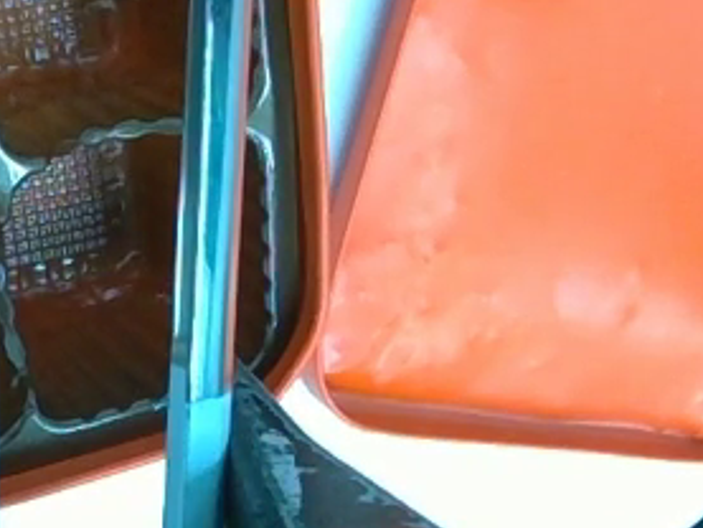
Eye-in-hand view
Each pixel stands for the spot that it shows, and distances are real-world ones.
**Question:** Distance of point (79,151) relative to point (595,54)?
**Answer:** 14.9 cm.

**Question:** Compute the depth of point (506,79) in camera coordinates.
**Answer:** 25.6 cm.

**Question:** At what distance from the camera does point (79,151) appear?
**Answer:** 15.5 cm.

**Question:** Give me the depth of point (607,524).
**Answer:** 33.3 cm.

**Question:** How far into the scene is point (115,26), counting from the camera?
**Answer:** 18.8 cm.

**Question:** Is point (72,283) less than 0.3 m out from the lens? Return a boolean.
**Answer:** True

